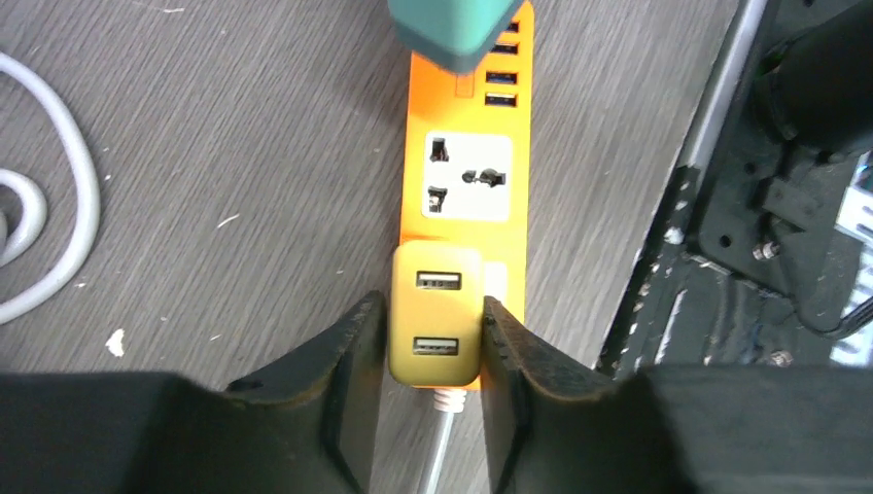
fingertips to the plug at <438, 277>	2.9 cm
